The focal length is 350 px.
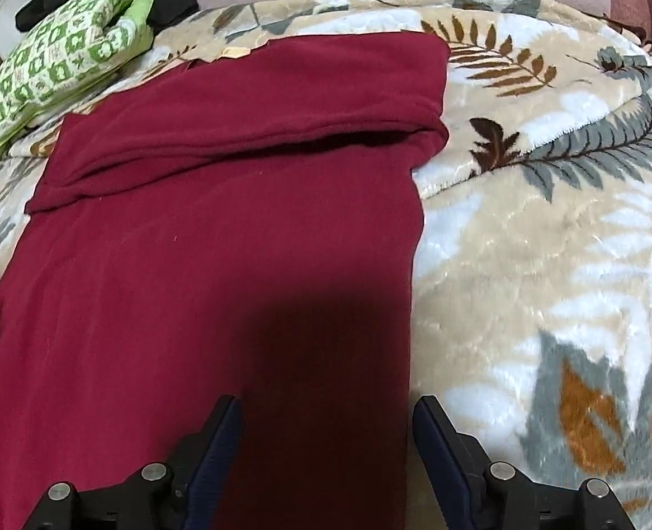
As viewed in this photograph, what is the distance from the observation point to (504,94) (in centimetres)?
21.1

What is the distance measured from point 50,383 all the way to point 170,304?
0.09 metres

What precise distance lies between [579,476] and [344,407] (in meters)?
0.10

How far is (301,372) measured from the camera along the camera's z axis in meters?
0.12

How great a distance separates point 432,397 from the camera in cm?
10.4

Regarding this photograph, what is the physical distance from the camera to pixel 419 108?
0.561 ft

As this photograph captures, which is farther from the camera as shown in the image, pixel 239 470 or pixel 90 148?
pixel 90 148

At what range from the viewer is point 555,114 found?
176 millimetres

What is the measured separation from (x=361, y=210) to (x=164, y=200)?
130 mm

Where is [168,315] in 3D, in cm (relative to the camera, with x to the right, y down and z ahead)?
(-7.4, 2.2, 14.8)

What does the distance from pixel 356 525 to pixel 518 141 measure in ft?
0.68

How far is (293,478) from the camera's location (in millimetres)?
99

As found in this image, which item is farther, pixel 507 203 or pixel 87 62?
pixel 87 62

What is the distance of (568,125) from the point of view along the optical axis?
174 mm

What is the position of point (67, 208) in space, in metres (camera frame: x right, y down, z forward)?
(-0.222, -0.058, 0.237)

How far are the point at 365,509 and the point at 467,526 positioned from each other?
0.145ft

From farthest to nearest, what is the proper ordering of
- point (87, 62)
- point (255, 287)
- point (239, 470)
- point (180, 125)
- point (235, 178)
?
point (87, 62) → point (180, 125) → point (235, 178) → point (255, 287) → point (239, 470)

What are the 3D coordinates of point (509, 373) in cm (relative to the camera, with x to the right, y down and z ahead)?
(7.0, 3.8, 11.2)

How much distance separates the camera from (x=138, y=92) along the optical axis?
0.32 meters

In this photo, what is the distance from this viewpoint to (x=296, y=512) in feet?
0.30

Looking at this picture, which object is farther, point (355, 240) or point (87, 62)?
point (87, 62)

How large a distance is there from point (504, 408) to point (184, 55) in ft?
1.49

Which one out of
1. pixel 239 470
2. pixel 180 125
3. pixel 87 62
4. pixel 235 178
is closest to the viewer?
pixel 239 470
